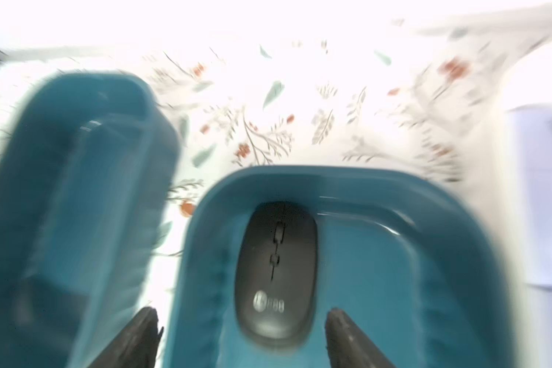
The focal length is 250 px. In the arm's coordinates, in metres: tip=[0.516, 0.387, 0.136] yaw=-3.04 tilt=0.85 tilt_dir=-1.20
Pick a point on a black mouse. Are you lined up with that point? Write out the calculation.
Black mouse: pixel (275, 272)
Spot straight below the gripper: (280, 305)
Error right in the image ≈ -0.002 m
Error up in the image ≈ 0.020 m
Image right, in the arm's axes = (cos(yaw), sin(yaw)) = (cos(-3.04), sin(-3.04)) = (-0.995, -0.101)
Image up, in the arm's axes = (-sin(yaw), cos(yaw)) = (0.101, -0.995)
Move = error right × image right + error up × image up = -0.002 × (-0.995, -0.101) + 0.020 × (0.101, -0.995) = (0.004, -0.020) m
New position = tip + move = (0.516, 0.387) + (0.004, -0.020) = (0.520, 0.367) m
Distance to move = √(0.004² + (-0.020)²) = 0.02040 m
Lined up (within 0.02 m)? 0.02040 ≥ 0.02, so no
